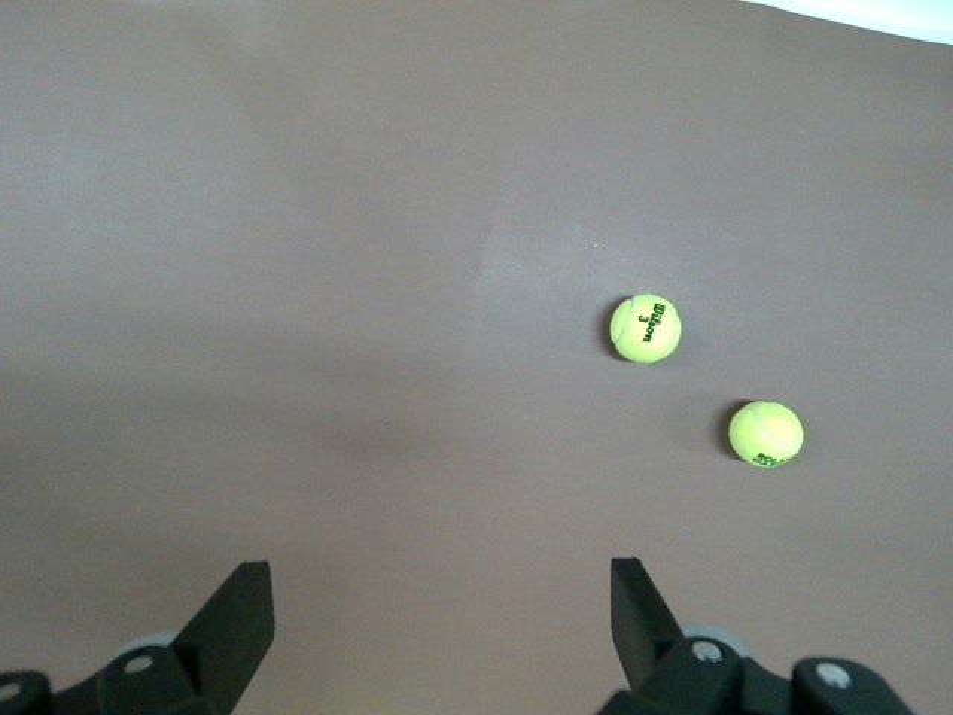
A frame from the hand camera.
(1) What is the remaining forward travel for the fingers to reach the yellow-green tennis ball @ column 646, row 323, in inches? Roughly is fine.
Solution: 16in
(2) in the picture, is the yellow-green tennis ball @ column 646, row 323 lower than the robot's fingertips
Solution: no
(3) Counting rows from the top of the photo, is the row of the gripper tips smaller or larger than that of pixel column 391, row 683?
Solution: smaller
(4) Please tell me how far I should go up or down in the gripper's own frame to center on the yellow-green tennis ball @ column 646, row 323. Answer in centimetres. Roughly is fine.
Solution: 5cm up
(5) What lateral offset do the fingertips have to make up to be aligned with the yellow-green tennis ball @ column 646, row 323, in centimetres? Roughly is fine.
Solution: 18cm right
